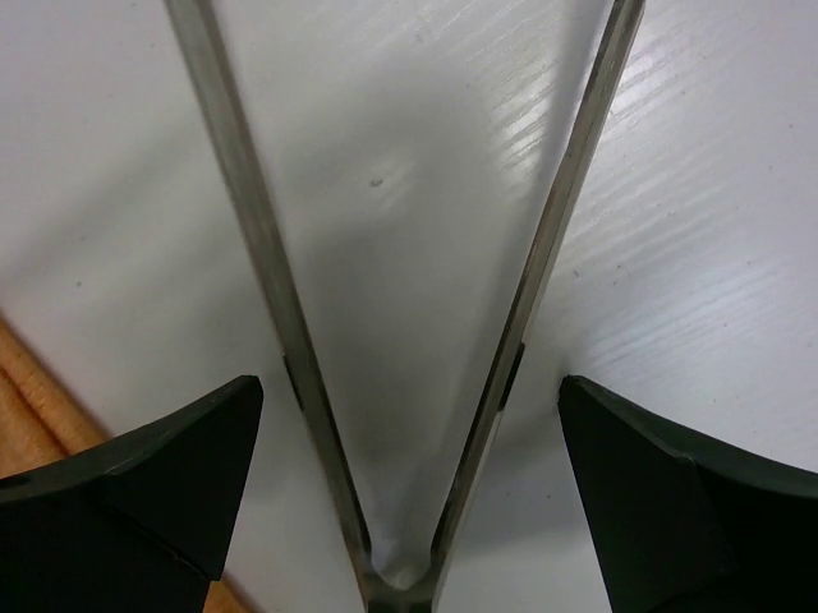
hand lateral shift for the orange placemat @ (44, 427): left by 11 centimeters
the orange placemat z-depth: 15 centimeters
